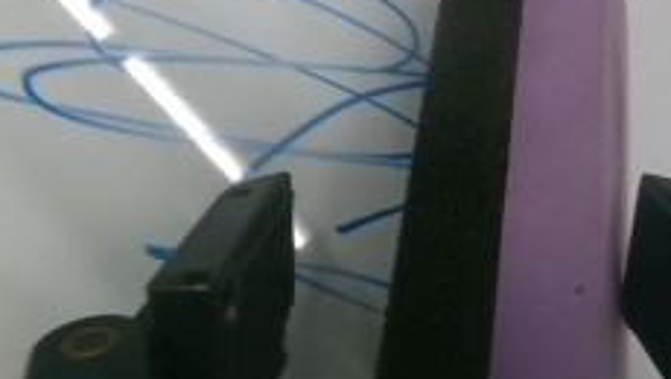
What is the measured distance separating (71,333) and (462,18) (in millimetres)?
69

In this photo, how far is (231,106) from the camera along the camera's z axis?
13.1cm

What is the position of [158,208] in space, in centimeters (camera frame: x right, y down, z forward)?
(-3.2, 0.3, 11.9)

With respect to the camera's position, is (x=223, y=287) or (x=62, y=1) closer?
(x=223, y=287)

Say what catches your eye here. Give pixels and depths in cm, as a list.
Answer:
- eraser [526, 176]: 8.1 cm

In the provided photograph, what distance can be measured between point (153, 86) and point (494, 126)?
72 millimetres

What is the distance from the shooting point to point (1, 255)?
0.109m

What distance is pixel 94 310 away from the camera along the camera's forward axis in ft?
0.359

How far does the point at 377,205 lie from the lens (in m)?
0.132

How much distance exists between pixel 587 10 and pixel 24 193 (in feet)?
0.317

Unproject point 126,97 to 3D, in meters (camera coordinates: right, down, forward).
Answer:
(-0.039, -0.018, 0.126)

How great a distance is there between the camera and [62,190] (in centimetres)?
11.6

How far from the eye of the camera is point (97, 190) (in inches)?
4.62

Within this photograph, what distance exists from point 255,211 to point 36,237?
5.0cm

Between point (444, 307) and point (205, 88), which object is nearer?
point (444, 307)

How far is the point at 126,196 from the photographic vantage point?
0.388ft

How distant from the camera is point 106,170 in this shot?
0.391 ft

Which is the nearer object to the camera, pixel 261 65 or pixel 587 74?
pixel 587 74
